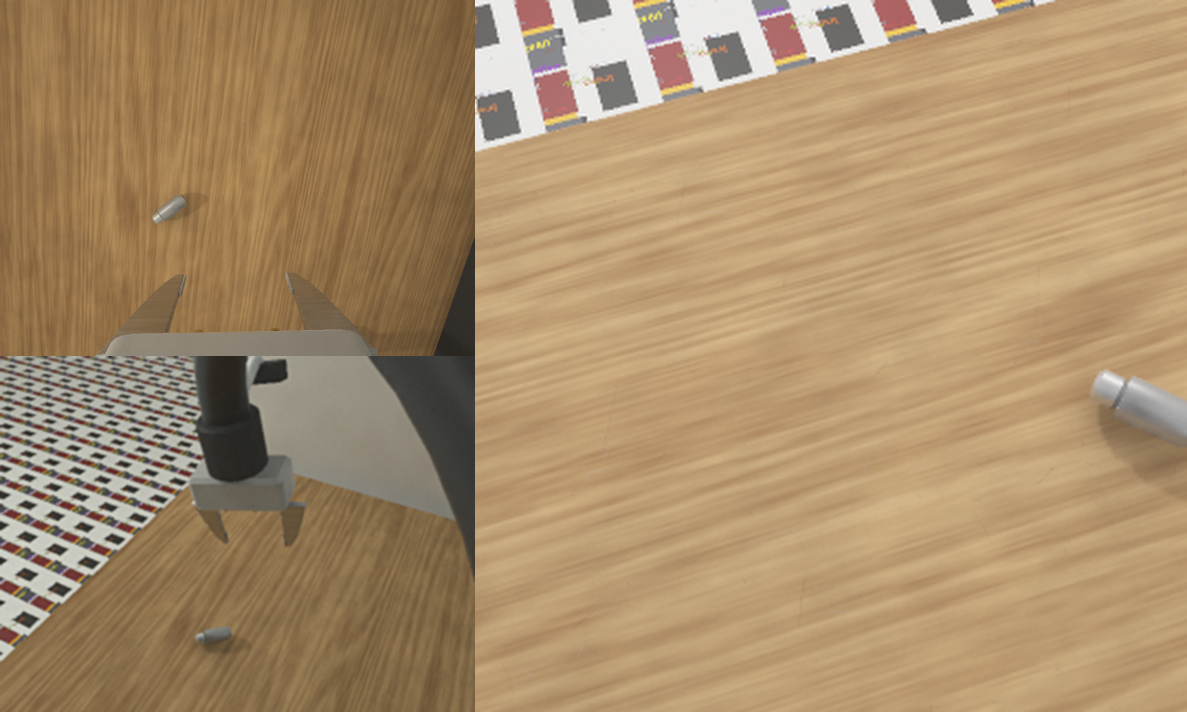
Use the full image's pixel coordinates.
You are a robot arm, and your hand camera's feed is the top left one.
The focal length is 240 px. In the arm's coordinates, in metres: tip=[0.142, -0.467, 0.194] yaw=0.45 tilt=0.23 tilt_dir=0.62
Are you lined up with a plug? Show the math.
Plug: pixel (170, 209)
Spot straight below the gripper: (205, 197)
Offset right in the picture: about -0.052 m
Offset up in the picture: about -0.006 m
Picture right, in the arm's axes = (cos(yaw), sin(yaw)) = (cos(0.45), sin(0.45)) = (0.900, 0.435)
Picture up, in the arm's axes = (-sin(yaw), cos(yaw)) = (-0.435, 0.900)
Move = offset right * picture right + offset up * picture up = -0.052 * (0.900, 0.435) + (-0.006) * (-0.435, 0.900) = (-0.044, -0.028) m
Goal = tip + move = (0.142, -0.467) + (-0.044, -0.028) = (0.098, -0.495) m
Length of the move = sqrt((-0.044)^2 + (-0.028)^2) = 0.052 m
Lined up (within 0.02 m)? 0.052 >= 0.02, so no
